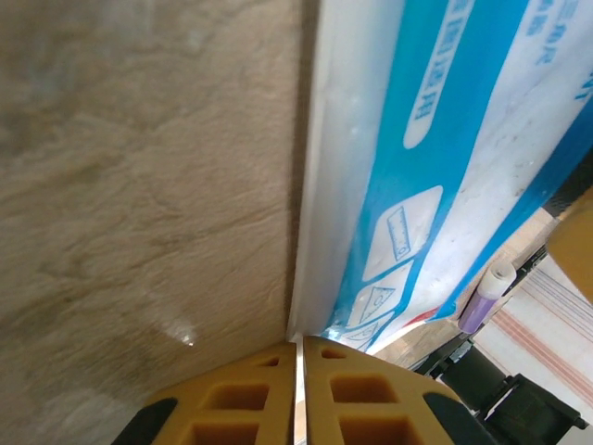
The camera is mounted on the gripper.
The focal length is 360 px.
Taking depth into account, what's the distance between the point at (105, 320) and the point at (527, 366)?
Answer: 32.9 inches
Which one is less deep in the scene, the point at (105, 320) or the point at (294, 265)?
Answer: the point at (105, 320)
Say which is more distant from the camera: the point at (520, 423) or the point at (525, 71).
Answer: the point at (520, 423)
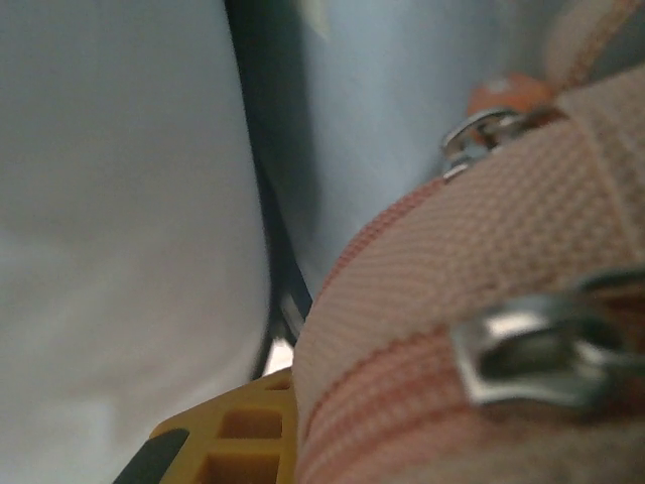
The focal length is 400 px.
Taking depth into account, what's the distance between the point at (211, 432) and the point at (170, 428)?
Answer: 0.3 inches
